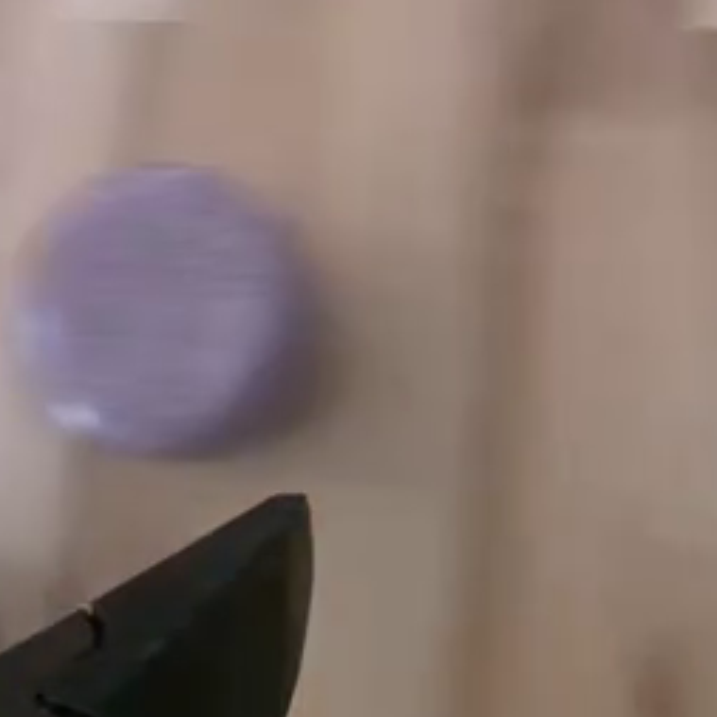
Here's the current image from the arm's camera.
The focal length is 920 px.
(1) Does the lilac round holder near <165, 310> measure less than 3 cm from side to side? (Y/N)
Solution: N
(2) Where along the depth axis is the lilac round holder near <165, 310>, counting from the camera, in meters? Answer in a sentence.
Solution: From the viewpoint of this photo, the lilac round holder near <165, 310> is 0.182 m away.
